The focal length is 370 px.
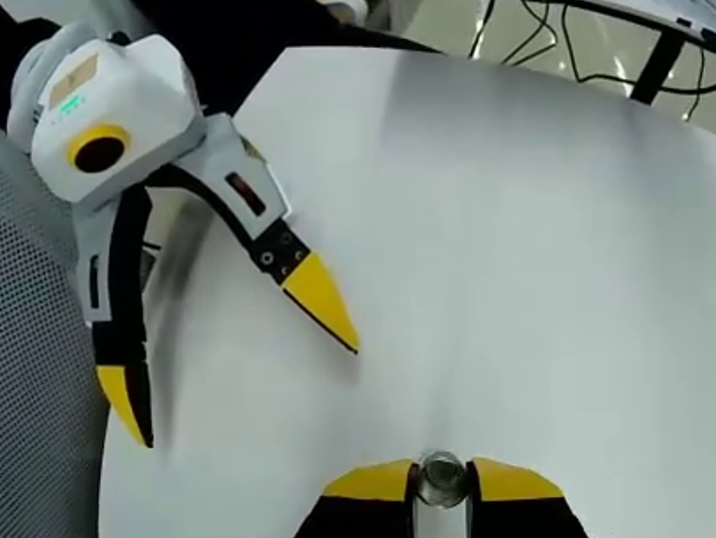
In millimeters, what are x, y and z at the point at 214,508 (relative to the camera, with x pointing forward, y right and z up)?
(168, -88, -129)

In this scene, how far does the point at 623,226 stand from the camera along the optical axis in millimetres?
228

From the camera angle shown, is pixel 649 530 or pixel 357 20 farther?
pixel 357 20

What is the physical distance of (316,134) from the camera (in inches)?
11.64

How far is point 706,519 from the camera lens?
0.379 feet

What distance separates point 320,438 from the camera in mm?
183

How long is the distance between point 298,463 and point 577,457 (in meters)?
0.153

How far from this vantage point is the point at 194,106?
141 mm

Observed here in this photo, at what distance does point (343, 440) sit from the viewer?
7.15 inches

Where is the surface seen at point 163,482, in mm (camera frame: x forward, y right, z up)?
(177, -125, -122)

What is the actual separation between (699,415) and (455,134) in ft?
0.920

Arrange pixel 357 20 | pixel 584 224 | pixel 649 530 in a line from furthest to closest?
pixel 357 20
pixel 584 224
pixel 649 530

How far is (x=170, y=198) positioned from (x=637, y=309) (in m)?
0.363

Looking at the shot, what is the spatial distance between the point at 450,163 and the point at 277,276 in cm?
16.8

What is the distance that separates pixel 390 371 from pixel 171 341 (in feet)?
0.470

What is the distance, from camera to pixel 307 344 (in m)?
0.210

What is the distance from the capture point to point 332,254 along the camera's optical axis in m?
0.237

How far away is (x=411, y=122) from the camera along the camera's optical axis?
0.293 meters

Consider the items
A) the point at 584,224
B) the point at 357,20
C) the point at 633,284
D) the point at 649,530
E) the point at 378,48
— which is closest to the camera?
the point at 649,530

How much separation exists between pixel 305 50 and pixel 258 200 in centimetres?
30.5

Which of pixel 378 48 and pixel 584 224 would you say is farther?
pixel 378 48

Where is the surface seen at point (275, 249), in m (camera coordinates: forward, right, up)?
(0.165, -0.037, 0.009)

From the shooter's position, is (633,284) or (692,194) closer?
(633,284)
